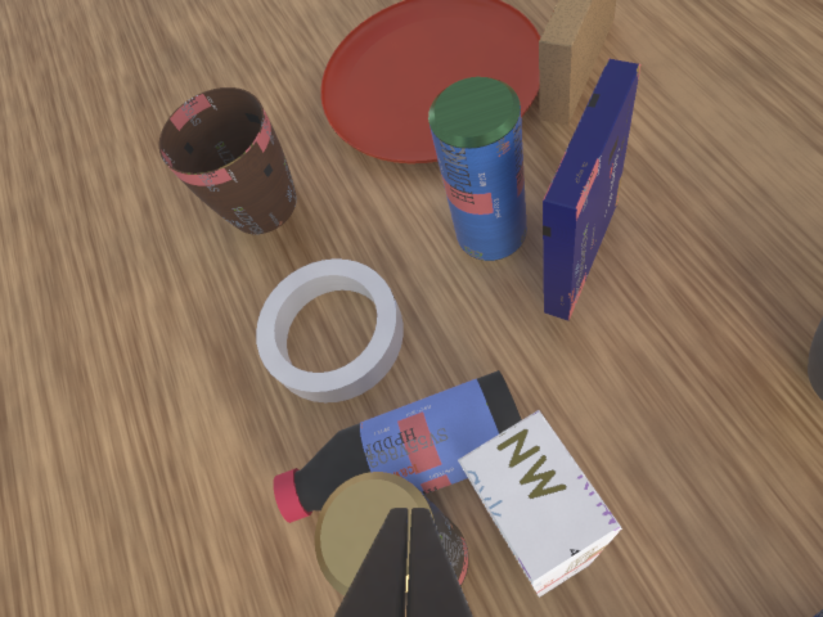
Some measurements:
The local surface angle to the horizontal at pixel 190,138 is 86 deg.
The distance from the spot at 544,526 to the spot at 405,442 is 15.7 centimetres.
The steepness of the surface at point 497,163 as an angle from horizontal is 90 deg.
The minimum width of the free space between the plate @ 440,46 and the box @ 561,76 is 0.7 centimetres.
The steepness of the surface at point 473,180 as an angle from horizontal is 90 deg.
